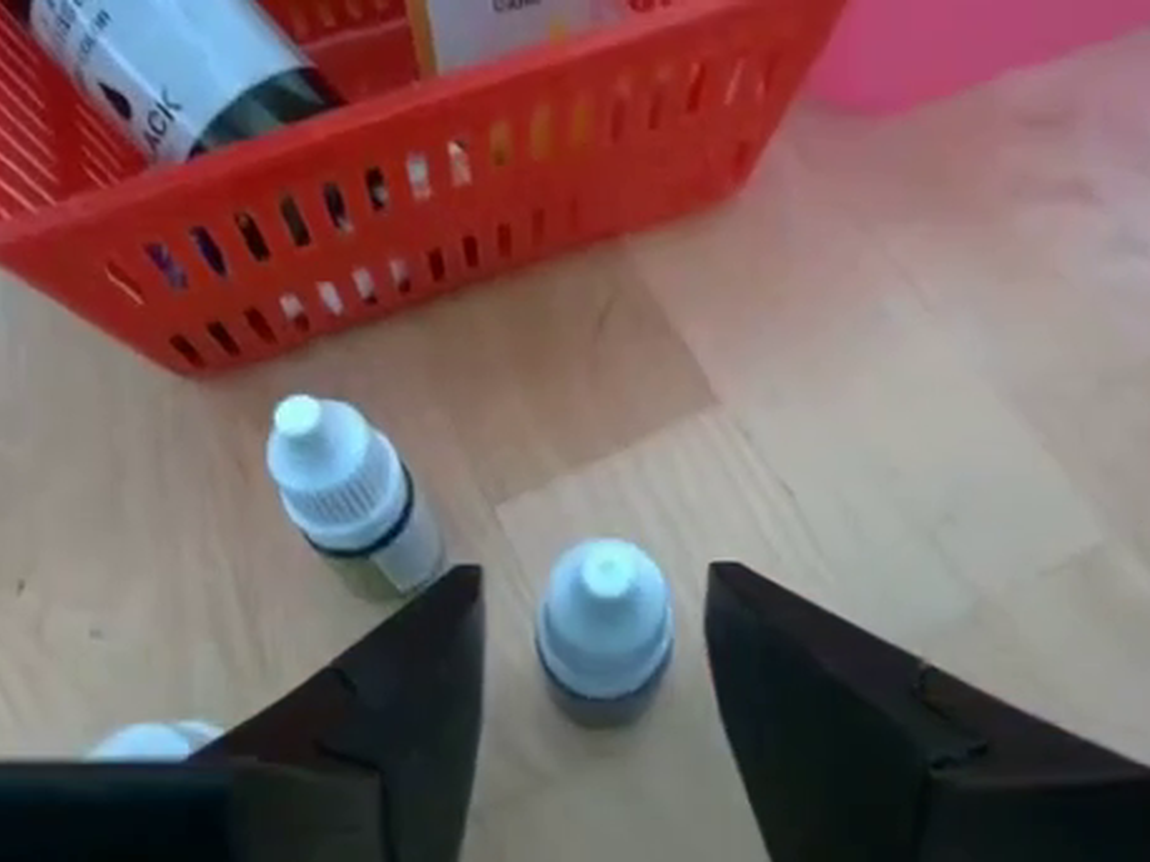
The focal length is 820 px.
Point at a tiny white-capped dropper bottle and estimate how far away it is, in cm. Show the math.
Location: (603, 627)
Opposite edges: (536, 633), (674, 633)
Span in pixels = 674 − 536 = 138 px
Real span ≈ 1.8 cm
Depth = focal length × real span / span in pixels = 820 × 1.8 / 138 = 10.7 cm
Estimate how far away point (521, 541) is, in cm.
14.6
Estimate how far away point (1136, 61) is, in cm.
19.2
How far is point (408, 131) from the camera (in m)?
0.123
